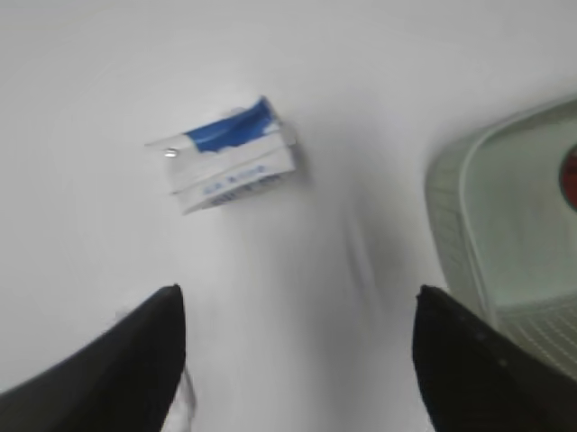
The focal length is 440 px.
Prompt: the camera and the spot at pixel (350, 378) less than 5.5 in apart?
Response: No.

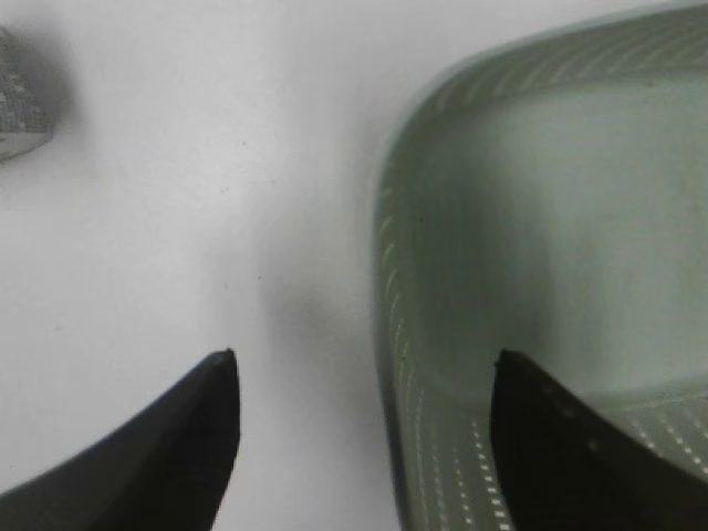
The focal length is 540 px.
Prompt: the camera and the spot at pixel (457, 280) less than 4 in apart?
Response: No.

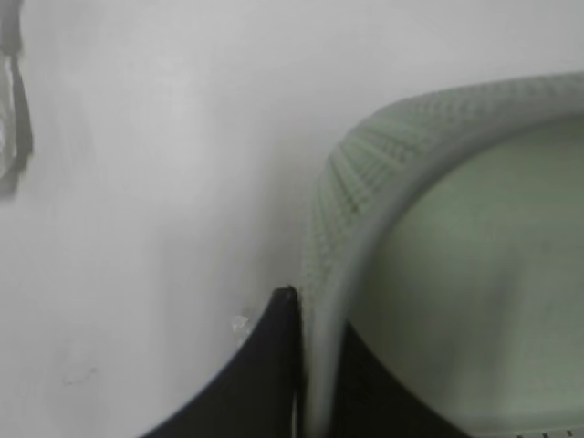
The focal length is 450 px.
Prompt: the camera and the spot at pixel (234, 181) less than 6.1 in apart?
Response: No.

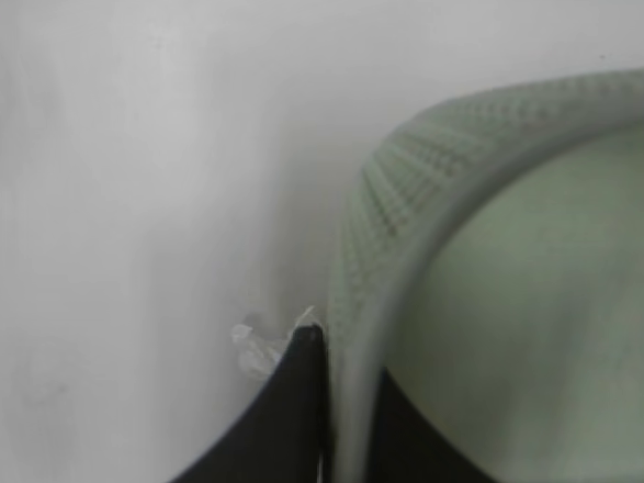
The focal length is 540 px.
Prompt: the camera and the spot at pixel (88, 101) less than 10 in apart?
Response: Yes.

